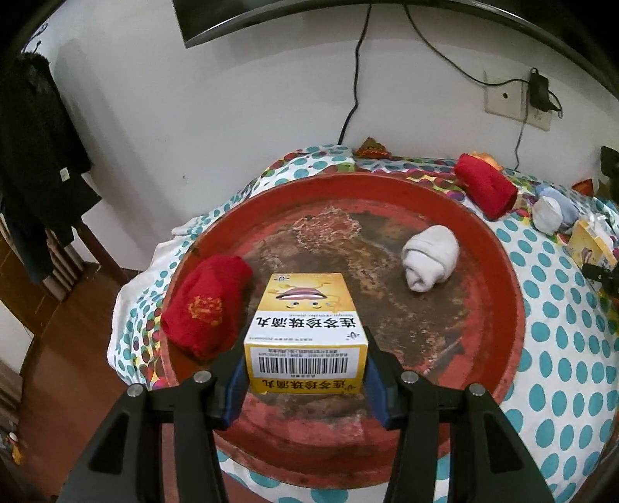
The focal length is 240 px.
Operator: Which way, closer to the camera or farther from it, must the small yellow medicine box at (306, 341) be carried to arrive at the red cloth at (200, 320)?
Robot: farther
Operator: Tell me whether the small yellow medicine box at (306, 341) is left or right of the red cloth at (200, 320) in the image.
Robot: right
Operator: Someone wants to drag the red cloth at (200, 320) to the red round tray at (460, 332). Do they drag it right or left in the picture?
Robot: right
Operator: compared to the red round tray at (460, 332), is the small yellow medicine box at (306, 341) closer to or farther from the camera?
Robot: closer
Operator: With the gripper fingers opening to 8 cm, is the small yellow medicine box at (306, 341) too wide to fit between them?
Robot: nope
